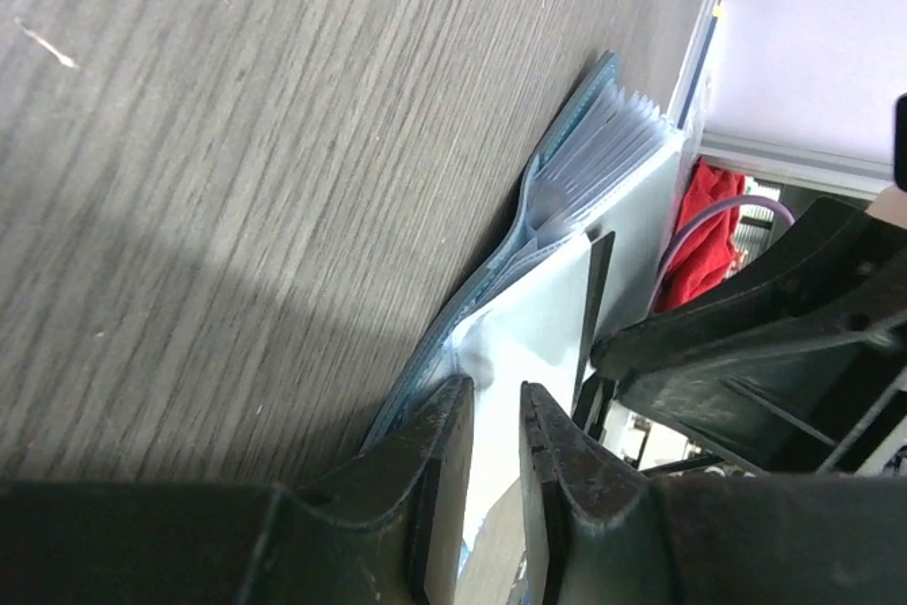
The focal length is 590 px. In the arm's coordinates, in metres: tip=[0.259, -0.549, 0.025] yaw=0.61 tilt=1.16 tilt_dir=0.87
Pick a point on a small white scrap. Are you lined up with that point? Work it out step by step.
Small white scrap: at (68, 62)
Going straight down, the gripper lands at: (478, 378)
Offset right in the picture ≈ -0.067 m
Offset up in the picture ≈ 0.091 m
Picture right, in the arm's axes = (cos(yaw), sin(yaw)) = (cos(0.61), sin(0.61)) = (0.820, 0.573)
Picture up, in the arm's axes = (-sin(yaw), cos(yaw)) = (-0.573, 0.820)
Move = offset right · picture right + offset up · picture up = -0.067 · (0.820, 0.573) + 0.091 · (-0.573, 0.820) = (-0.107, 0.036) m
Target = tip + move = (0.259, -0.549) + (-0.107, 0.036) = (0.152, -0.513) m
Length of the move = √((-0.107)² + 0.036²) = 0.113 m
Lined up (within 0.02 m)? 0.113 ≥ 0.02, so no
